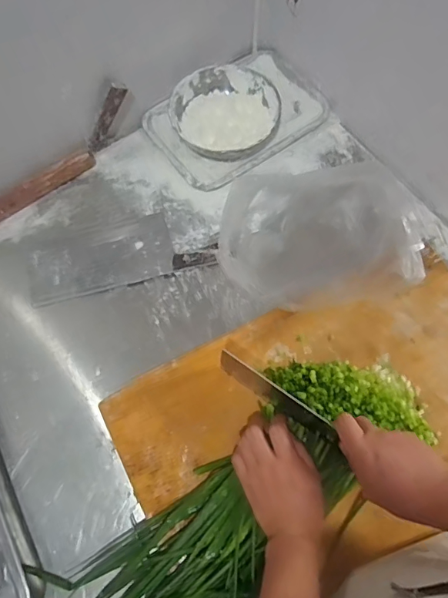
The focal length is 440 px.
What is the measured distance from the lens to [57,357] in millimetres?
625

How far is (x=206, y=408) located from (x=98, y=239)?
30.5cm

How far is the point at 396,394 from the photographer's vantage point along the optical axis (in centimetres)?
59.7

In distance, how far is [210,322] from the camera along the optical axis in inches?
26.15

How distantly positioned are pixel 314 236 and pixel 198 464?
1.251 ft

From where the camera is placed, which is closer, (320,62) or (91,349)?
(91,349)

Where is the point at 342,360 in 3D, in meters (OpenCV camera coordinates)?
(0.169, 0.087, 0.632)

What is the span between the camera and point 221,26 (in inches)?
27.33

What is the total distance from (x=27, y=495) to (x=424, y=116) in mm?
773

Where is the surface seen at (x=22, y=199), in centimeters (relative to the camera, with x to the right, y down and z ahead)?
(-30.1, -14.9, 66.4)

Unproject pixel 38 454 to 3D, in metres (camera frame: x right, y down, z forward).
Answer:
(-0.249, 0.207, 0.595)

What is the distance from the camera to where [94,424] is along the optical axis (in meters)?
0.609

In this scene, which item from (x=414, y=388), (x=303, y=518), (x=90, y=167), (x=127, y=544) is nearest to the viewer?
(x=303, y=518)

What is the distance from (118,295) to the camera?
660 millimetres

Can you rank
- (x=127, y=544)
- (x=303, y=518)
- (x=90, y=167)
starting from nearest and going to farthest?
1. (x=303, y=518)
2. (x=127, y=544)
3. (x=90, y=167)

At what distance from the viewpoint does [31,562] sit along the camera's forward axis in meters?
0.567

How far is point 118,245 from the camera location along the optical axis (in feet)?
2.242

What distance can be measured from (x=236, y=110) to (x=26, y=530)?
68.0 cm

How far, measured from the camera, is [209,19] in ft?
2.244

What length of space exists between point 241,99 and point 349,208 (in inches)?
10.01

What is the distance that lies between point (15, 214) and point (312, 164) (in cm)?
49.2

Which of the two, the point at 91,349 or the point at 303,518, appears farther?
the point at 91,349

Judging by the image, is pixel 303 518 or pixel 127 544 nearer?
pixel 303 518
